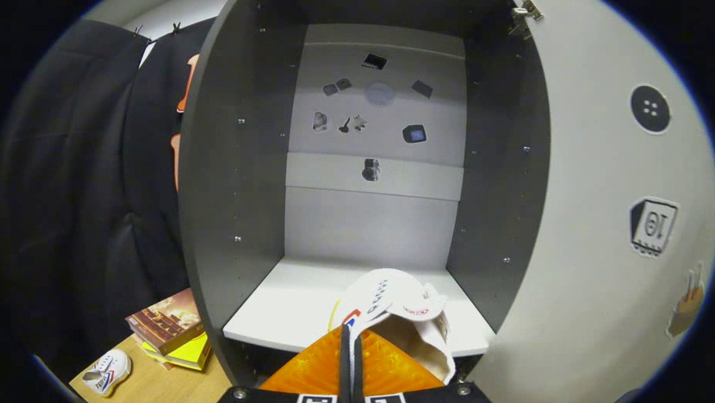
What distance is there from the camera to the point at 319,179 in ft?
1.672

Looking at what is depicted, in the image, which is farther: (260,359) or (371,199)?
(371,199)

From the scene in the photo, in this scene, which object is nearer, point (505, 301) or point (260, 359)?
point (505, 301)

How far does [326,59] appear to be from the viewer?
18.64 inches

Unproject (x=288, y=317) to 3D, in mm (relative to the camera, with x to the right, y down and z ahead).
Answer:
(-90, 170, 286)

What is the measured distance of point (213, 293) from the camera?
0.753 ft

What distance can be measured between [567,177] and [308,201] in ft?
1.482

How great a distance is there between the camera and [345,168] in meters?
0.506

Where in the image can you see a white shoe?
(405, 312)

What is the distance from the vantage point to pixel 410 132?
492 millimetres

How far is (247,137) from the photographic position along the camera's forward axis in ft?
0.995

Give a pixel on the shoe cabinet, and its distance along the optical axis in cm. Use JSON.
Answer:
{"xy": [230, 164], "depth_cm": 26.8}

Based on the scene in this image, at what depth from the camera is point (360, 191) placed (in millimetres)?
511

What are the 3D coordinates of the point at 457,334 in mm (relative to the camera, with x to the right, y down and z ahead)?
(130, 192, 266)

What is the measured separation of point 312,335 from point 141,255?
92.0 cm

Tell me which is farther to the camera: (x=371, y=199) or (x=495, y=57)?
(x=371, y=199)

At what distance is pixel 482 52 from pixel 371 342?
53.2cm

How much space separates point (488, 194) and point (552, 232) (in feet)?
0.597

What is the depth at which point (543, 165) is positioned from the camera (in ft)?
0.697

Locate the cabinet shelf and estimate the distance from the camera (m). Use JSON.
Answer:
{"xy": [291, 300], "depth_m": 0.333}
